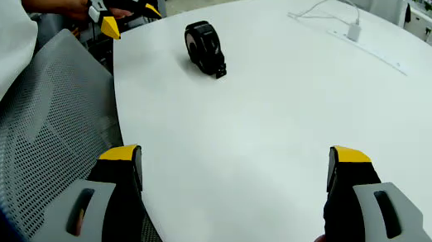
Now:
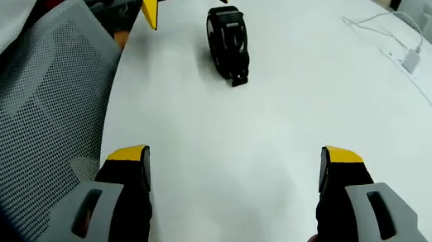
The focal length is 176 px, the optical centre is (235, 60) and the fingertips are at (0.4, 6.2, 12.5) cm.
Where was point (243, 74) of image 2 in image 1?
[221, 68]
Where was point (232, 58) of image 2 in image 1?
[211, 58]
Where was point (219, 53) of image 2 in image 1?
[201, 56]
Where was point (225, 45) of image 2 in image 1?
[205, 49]
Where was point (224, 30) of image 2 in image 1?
[203, 38]
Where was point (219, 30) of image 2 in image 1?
[199, 39]
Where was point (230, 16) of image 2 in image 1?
[205, 27]
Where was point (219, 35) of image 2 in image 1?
[200, 43]
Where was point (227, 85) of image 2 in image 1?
[211, 79]
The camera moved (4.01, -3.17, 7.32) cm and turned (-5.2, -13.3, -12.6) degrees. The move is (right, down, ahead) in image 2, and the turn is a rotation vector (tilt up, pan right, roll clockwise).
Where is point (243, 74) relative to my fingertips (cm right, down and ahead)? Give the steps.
Same point in image 1: (221, 68)
Lens distortion: small
With the camera's turn undone = (221, 68) rotated by (5.2, 13.3, 12.6) degrees = (262, 53)
Disparity in y = 53 - 74 = -21 px
Pixels from centre = 53 - 60 = -7 px
Depth = (focal length × move down - pixels from centre × move ahead) / disparity = (176 × (-3.17) - (-7) × 7.32) / (-21) = (-557.92 - (-51.24)) / (-21) = -506.68 / (-21) = 24.1 cm
Right of the camera = (x - centre x) × depth / focal length = (243 - 235) × 24.1 / 176 = 1.1 cm
Down from the camera = (y - centre y) × depth / focal length = (74 - 60) × 24.1 / 176 = 1.9 cm
From the fingertips = (right, down, depth) - fingertips = (1.1, 1.9, 24.1) - (0.4, 6.2, 12.5) = (0.7, -4.3, 11.6) cm
Between the fingers? no
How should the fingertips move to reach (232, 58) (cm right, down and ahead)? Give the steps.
Same point in image 1: (211, 58)
Lens distortion: small
With the camera's turn undone = (211, 58) rotated by (5.2, 13.3, 12.6) degrees = (255, 41)
Disparity in x = 255 - 232 = 23 px
Pixels from centre = 255 - 235 = 20 px
Depth = (focal length × move right - pixels from centre × move ahead) / disparity = (176 × 4.01 - 20 × 7.32) / 23 = (705.76 - 146.4) / 23 = 559.36 / 23 = 24.3 cm
Right of the camera ≈ -0.5 cm
Down from the camera ≈ -0.4 cm
From the fingertips = (right, down, depth) - fingertips = (-0.5, -0.4, 24.3) - (0.4, 6.2, 12.5) = (-0.9, -6.6, 11.8) cm
Between the fingers? no
